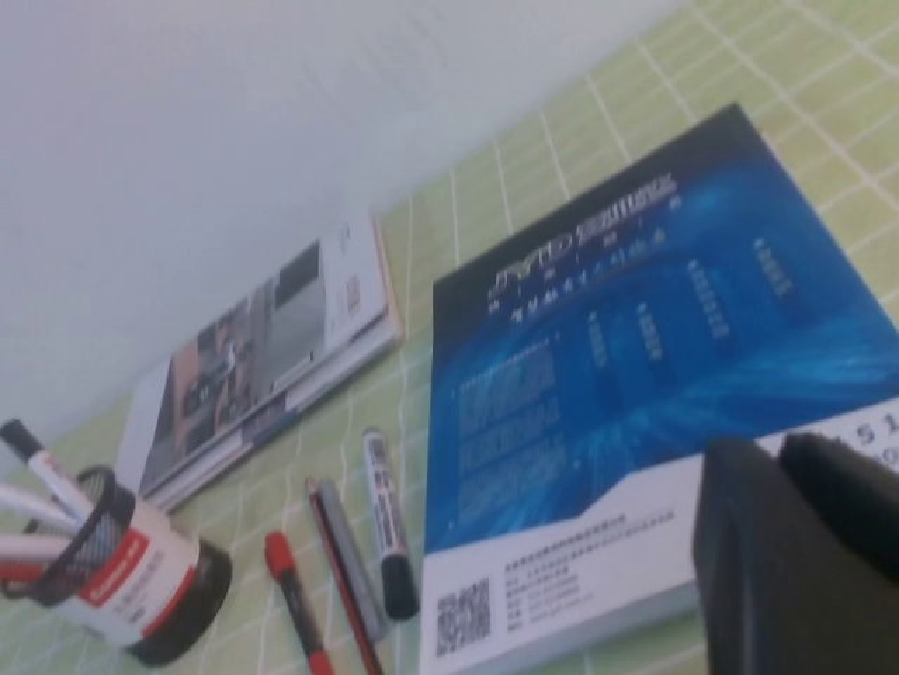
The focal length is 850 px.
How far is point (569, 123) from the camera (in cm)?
64.5
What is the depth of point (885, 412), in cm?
27.6
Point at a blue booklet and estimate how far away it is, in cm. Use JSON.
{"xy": [631, 352], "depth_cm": 37.7}
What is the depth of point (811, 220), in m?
0.361
